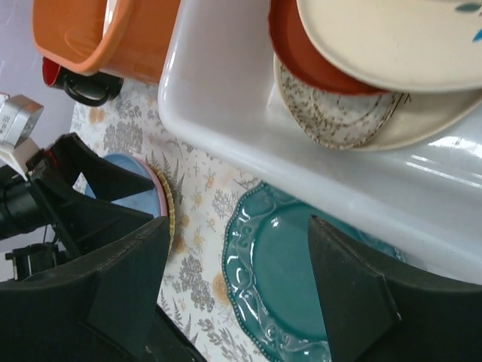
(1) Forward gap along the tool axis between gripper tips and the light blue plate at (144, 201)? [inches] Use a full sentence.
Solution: Looking down the gripper's axis, the fingertips are behind the light blue plate at (144, 201) by 7.6in.
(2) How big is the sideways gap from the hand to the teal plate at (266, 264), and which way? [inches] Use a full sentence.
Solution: The lateral offset of the teal plate at (266, 264) from the gripper fingertips is 1.2in to the right.
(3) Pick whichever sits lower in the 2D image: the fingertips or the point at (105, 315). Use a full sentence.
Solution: The point at (105, 315) is lower in the 2D image.
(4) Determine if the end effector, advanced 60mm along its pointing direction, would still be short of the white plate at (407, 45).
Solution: Yep
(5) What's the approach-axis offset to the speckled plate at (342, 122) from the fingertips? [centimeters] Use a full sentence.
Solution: Moving straight along its axis, the tool tip reaches the level of the speckled plate at (342, 122) after 14.0cm.
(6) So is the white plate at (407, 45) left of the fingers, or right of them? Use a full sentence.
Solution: To center on the white plate at (407, 45), the arm must translate right.
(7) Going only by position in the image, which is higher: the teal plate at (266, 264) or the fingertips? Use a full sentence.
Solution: The fingertips are higher in the image.
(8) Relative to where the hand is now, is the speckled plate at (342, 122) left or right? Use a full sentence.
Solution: The lateral correction needed for the speckled plate at (342, 122) is to the right.
